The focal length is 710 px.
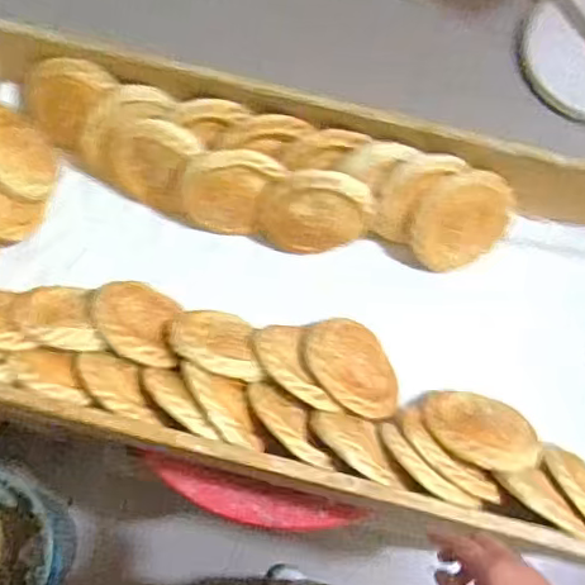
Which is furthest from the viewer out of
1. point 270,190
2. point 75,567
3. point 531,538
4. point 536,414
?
point 75,567

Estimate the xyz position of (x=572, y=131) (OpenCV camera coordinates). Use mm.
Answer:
(683, -390, 1763)

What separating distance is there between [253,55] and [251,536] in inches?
56.24

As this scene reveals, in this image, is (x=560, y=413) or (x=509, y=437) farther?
(x=560, y=413)

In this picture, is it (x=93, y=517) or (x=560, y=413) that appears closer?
(x=560, y=413)

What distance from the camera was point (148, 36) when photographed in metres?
2.145

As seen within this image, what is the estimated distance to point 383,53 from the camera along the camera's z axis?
80.66 inches

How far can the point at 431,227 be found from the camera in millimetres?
847

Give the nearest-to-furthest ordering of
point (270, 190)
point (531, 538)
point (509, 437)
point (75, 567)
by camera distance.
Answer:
1. point (531, 538)
2. point (509, 437)
3. point (270, 190)
4. point (75, 567)

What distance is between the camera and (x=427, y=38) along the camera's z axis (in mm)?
1970

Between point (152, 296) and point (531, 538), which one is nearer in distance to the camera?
point (531, 538)

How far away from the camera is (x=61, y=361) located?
2.449ft

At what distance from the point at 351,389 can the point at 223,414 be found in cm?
14.7

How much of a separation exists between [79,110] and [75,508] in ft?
2.646

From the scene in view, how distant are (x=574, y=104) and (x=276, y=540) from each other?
1.212 metres

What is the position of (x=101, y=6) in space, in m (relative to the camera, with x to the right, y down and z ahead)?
(-0.547, -0.814, 2.064)

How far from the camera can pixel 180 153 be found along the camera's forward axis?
32.58 inches

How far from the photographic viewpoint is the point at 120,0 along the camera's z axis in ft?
6.779

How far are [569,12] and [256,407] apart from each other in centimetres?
140.4

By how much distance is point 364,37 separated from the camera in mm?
2048

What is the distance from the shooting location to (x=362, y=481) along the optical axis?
2.204ft

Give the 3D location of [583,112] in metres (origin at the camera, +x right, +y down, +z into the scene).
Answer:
(0.685, -0.422, 1.710)

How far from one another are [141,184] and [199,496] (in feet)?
1.262
